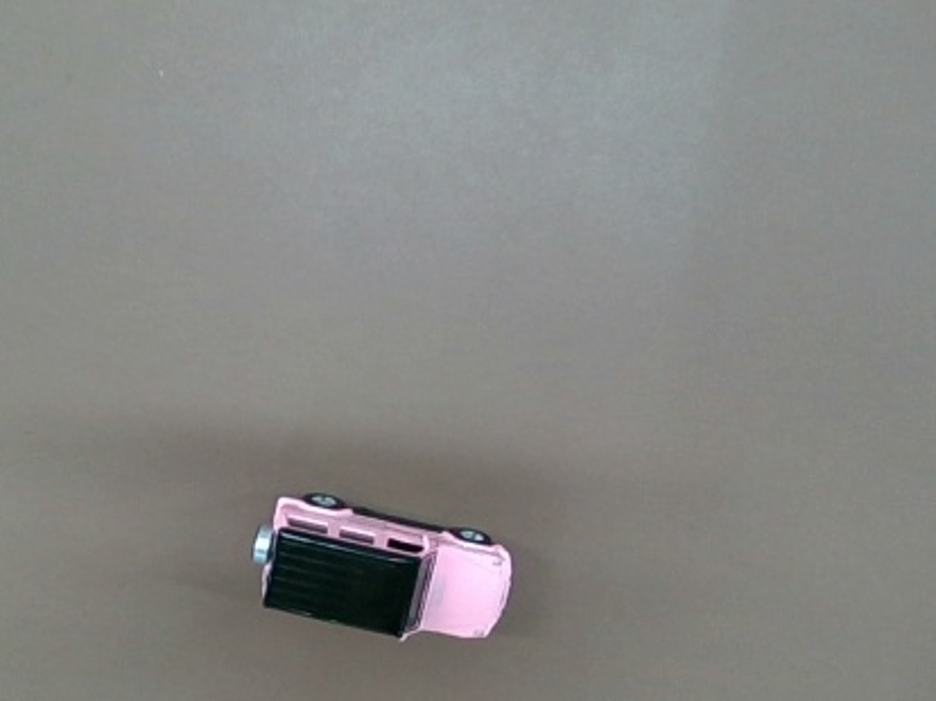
How wide should I open the fingers to get around the pink jeep toy at (360, 568) in m?
Roughly 0.060 metres.
How far does the pink jeep toy at (360, 568) extend at its longest in m?
That's around 0.128 metres.
